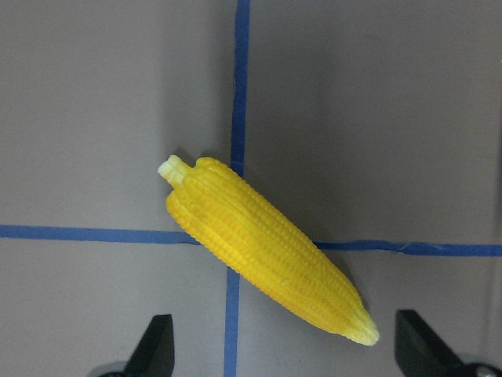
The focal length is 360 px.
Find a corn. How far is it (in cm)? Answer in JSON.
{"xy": [212, 202], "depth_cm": 23.3}
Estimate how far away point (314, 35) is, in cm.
26.5
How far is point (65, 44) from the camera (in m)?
0.257
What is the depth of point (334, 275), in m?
0.253
